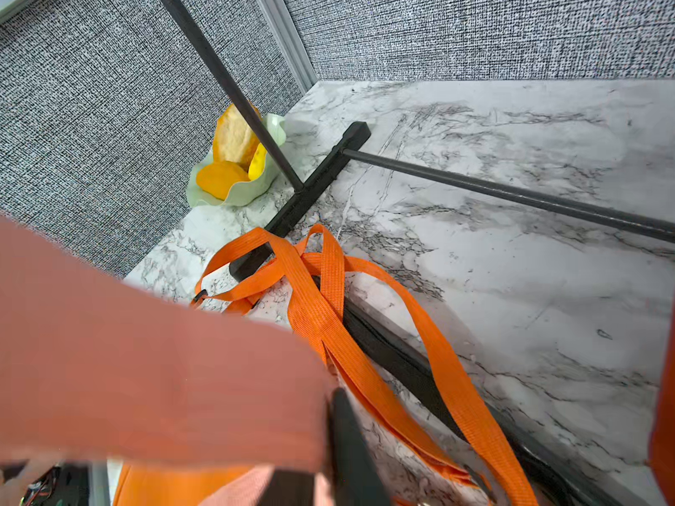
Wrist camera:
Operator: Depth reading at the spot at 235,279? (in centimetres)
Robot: 42.6cm
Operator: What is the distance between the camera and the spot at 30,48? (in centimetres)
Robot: 42.3cm
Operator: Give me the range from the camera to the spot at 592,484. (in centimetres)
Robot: 17.9cm
